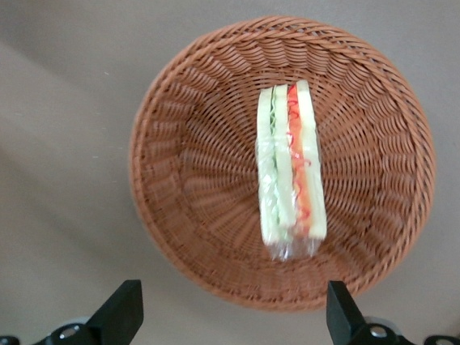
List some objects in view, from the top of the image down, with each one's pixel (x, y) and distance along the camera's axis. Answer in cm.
- brown wicker basket: [193, 180]; 35.7 cm
- wrapped sandwich: [293, 215]; 23.4 cm

